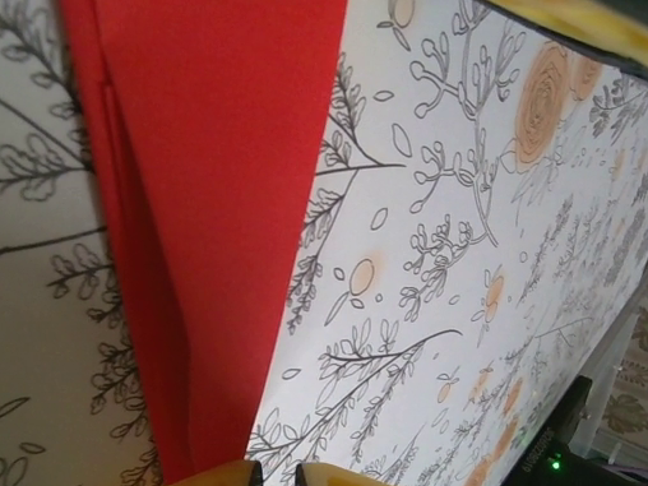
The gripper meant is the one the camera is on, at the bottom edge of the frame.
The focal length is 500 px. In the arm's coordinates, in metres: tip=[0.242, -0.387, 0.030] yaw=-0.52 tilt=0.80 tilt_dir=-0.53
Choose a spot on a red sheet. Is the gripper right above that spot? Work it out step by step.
Red sheet: at (207, 87)
Going straight down, the gripper lands at: (231, 449)
Offset right in the image ≈ -0.005 m
Offset up in the image ≈ 0.069 m
Image right, in the arm's axes = (cos(yaw), sin(yaw)) = (cos(-0.52), sin(-0.52)) = (0.868, -0.497)
Image up, in the arm's axes = (-sin(yaw), cos(yaw)) = (0.497, 0.868)
Move = offset right × image right + offset up × image up = -0.005 × (0.868, -0.497) + 0.069 × (0.497, 0.868) = (0.030, 0.062) m
Goal = tip + move = (0.242, -0.387) + (0.030, 0.062) = (0.272, -0.325) m
Distance to move = √(0.030² + 0.062²) = 0.069 m
Lined up (within 0.02 m)? 0.069 ≥ 0.02, so no
